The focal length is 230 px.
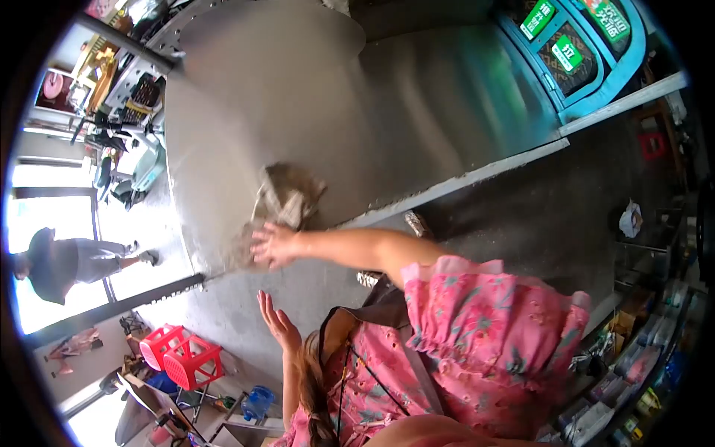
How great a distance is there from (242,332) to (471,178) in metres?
1.70

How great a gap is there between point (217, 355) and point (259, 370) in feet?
1.21

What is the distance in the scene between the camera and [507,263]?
1.26 m

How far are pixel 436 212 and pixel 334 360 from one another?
43.80 inches

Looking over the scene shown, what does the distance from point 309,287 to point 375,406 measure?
1236 mm

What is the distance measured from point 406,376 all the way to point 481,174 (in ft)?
1.56

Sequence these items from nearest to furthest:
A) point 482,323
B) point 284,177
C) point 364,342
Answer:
1. point 482,323
2. point 364,342
3. point 284,177

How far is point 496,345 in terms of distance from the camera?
12.3cm

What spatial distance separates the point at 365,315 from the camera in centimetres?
27.1

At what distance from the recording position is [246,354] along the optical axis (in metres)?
1.42

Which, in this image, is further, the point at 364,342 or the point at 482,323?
the point at 364,342

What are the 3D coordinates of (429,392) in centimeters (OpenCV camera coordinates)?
(5.3, 13.3, 14.7)

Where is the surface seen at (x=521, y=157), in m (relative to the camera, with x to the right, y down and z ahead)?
(0.408, -0.183, 0.479)

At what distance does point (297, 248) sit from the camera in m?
0.45

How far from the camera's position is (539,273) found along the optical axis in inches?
44.84

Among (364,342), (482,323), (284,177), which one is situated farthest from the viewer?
(284,177)

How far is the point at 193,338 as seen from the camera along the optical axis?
1.42 m

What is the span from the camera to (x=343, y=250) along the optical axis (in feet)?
1.29

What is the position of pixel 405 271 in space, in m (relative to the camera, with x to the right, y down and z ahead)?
(0.041, 0.044, 0.228)

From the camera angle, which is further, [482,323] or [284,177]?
[284,177]

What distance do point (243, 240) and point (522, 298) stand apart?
581 millimetres

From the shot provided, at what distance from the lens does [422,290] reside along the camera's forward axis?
19.5 centimetres
